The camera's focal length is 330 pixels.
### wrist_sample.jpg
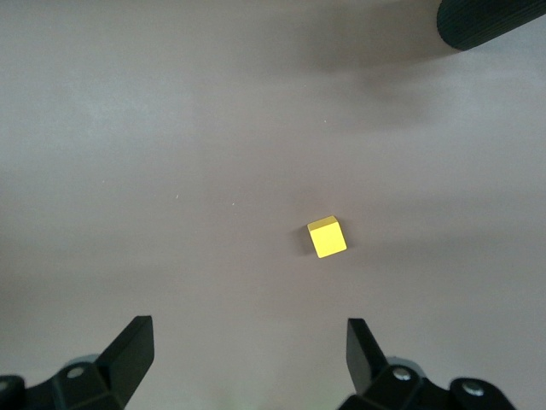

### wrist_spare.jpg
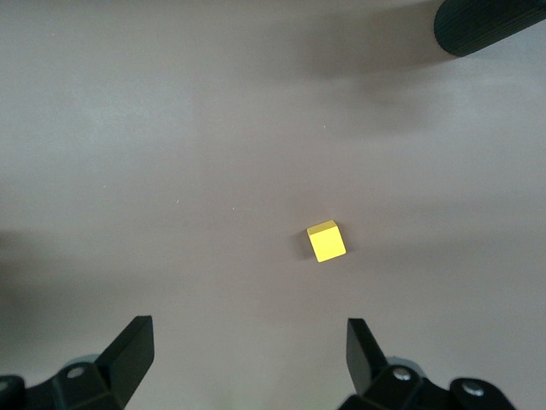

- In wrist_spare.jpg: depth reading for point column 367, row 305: 0.610 metres.
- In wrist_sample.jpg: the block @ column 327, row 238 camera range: 0.542 metres.
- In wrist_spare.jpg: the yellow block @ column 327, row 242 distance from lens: 0.545 metres.
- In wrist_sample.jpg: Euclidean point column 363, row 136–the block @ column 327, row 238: 0.182 metres.
